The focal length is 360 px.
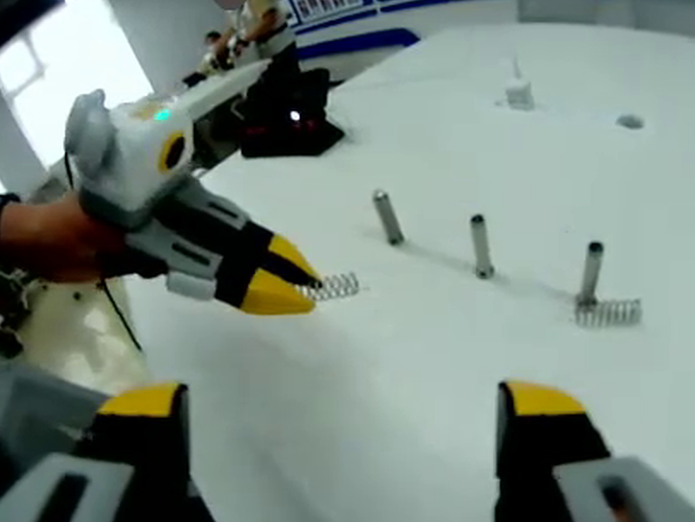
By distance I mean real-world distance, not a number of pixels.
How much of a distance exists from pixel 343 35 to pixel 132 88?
2537 millimetres

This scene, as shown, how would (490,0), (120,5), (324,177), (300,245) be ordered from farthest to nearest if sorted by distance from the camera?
1. (120,5)
2. (490,0)
3. (324,177)
4. (300,245)

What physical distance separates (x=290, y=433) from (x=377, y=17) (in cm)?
306.2

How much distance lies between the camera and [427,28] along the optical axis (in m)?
2.218

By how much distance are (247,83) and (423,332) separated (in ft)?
6.684

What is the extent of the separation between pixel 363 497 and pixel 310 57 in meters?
4.073

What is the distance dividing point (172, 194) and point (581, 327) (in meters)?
0.300

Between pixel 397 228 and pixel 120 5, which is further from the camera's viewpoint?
pixel 120 5

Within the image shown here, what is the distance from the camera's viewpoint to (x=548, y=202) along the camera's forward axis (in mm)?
305

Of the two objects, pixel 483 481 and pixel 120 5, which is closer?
pixel 483 481

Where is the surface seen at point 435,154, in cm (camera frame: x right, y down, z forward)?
(11.4, -13.5, 43.8)

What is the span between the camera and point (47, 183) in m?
3.048

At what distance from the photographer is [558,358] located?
0.206 m

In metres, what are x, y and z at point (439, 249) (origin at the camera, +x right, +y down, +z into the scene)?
(0.083, -0.010, 0.321)

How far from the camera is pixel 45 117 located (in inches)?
108.15

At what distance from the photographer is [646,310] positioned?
0.633 ft

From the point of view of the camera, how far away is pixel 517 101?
0.431m

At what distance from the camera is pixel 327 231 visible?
1.321 ft

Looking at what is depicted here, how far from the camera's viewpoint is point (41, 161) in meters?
2.900

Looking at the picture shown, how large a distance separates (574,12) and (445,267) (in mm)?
1777

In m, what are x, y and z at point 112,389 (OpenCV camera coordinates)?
(-1.159, 0.679, 1.439)

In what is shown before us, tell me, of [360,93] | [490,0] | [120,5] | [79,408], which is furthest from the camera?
[120,5]

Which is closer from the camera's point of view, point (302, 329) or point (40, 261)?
point (40, 261)
